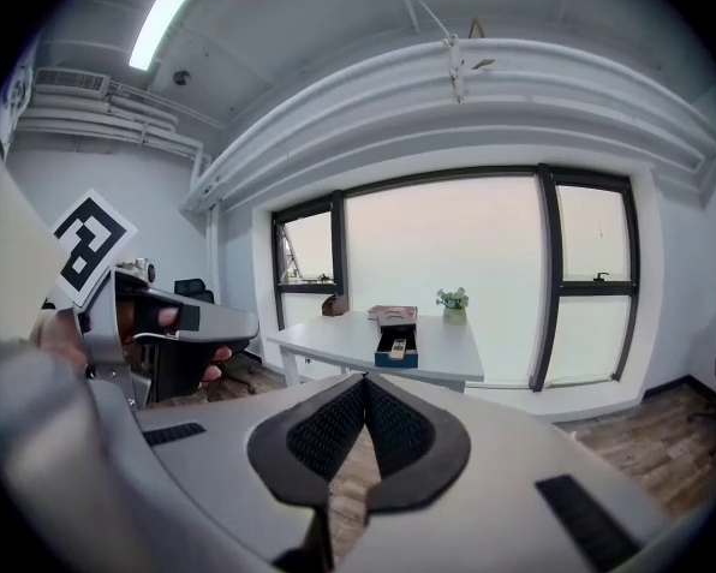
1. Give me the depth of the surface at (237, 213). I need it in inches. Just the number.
74.3
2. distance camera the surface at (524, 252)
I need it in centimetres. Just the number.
99.5
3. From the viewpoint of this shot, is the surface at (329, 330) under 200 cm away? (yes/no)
yes
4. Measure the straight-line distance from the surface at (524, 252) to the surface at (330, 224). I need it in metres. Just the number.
1.583
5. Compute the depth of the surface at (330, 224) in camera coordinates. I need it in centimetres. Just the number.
159.1
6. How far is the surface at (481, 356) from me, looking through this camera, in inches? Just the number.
47.1
